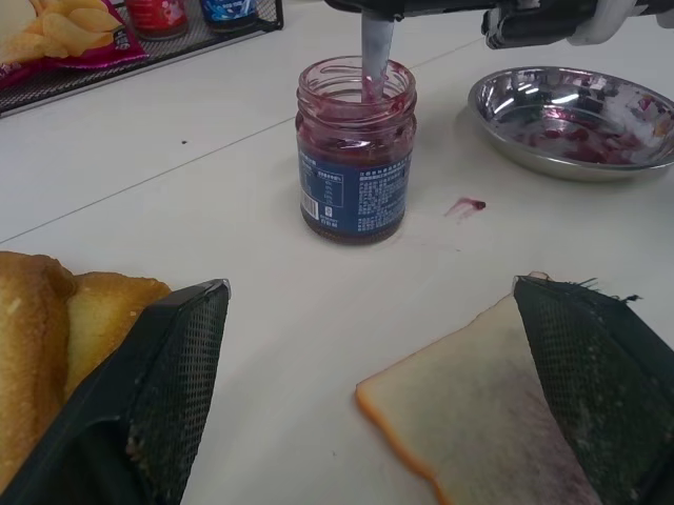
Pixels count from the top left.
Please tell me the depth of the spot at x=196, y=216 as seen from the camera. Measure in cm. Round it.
24 cm
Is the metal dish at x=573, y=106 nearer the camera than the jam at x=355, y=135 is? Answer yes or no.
no
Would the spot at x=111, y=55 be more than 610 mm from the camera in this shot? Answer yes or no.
no
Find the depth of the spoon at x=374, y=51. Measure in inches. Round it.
7 in
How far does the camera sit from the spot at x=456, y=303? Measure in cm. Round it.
19 cm
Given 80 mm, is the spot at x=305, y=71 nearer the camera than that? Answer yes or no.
no
